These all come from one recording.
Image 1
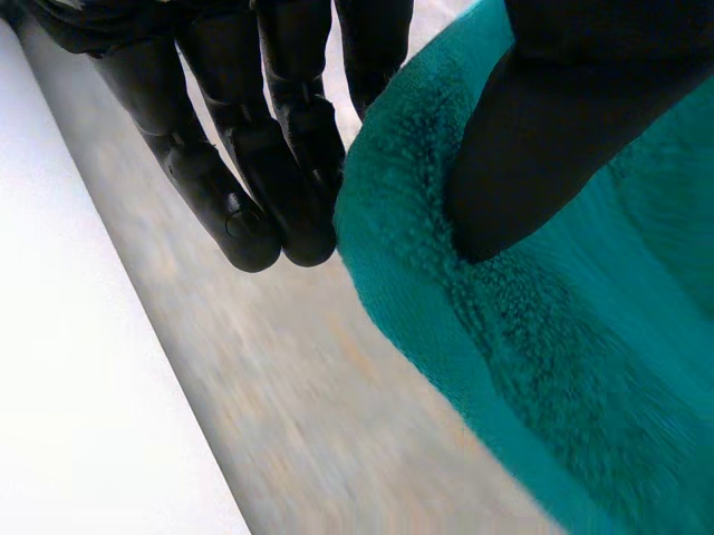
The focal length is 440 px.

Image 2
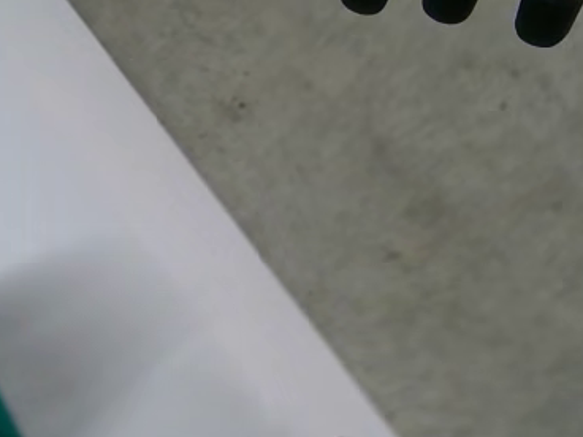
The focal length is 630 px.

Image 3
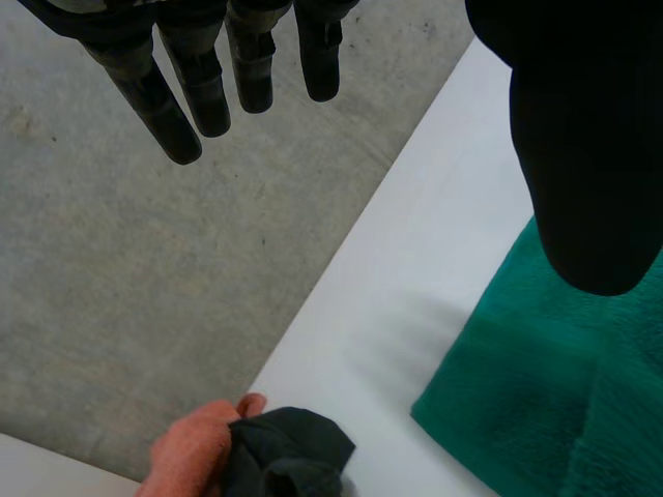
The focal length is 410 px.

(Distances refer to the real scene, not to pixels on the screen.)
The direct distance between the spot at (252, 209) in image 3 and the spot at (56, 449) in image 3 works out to 39.0 centimetres.
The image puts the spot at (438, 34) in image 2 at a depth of 54.2 centimetres.
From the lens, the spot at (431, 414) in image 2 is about 61.8 centimetres away.
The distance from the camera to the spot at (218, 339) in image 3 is 56.4 centimetres.
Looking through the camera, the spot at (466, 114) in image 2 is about 55.1 centimetres away.
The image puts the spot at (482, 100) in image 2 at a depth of 54.5 centimetres.
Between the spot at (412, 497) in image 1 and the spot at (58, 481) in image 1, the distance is 36.5 centimetres.
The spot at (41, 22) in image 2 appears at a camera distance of 53.2 centimetres.
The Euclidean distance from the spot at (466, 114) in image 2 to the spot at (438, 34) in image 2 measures 7.3 centimetres.
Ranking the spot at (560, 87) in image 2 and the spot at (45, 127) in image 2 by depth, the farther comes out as the spot at (560, 87) in image 2.
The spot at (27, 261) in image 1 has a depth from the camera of 57.2 centimetres.
